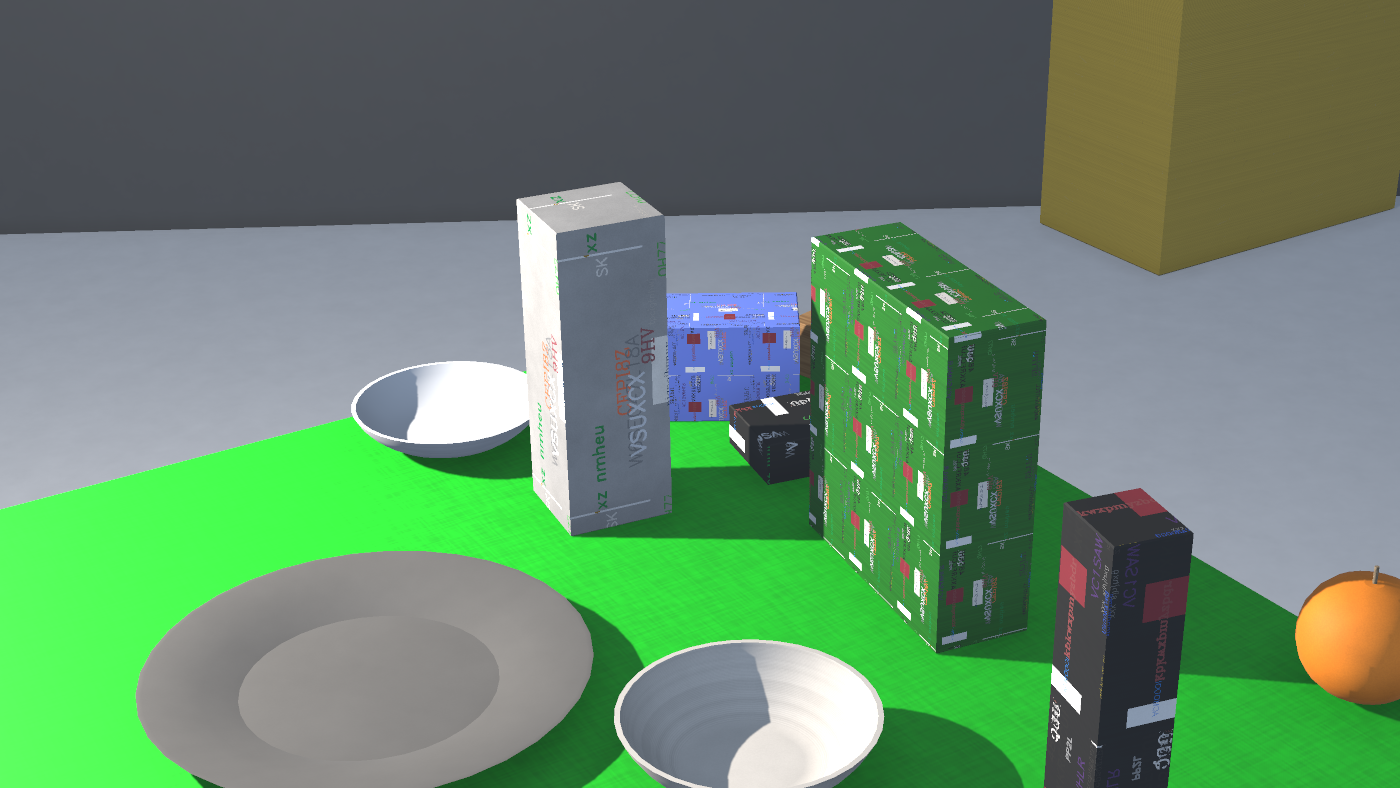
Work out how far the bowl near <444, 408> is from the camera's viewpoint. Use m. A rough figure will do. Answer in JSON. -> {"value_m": 1.4}
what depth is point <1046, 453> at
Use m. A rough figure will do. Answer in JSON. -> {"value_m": 3.3}
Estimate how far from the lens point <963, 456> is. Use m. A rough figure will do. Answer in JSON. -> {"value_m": 1.1}
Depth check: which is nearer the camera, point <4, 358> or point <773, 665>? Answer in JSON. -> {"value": "point <773, 665>"}
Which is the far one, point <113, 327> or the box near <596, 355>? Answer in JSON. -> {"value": "point <113, 327>"}
